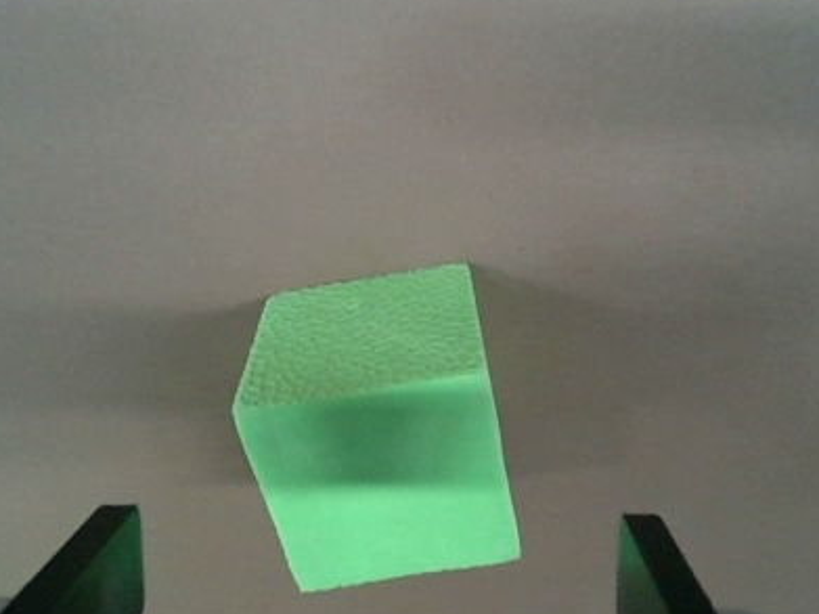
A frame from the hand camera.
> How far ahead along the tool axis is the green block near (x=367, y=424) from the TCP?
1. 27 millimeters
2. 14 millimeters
1.
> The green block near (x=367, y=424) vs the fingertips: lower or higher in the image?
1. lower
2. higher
2.
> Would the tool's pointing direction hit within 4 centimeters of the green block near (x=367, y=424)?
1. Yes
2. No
1.
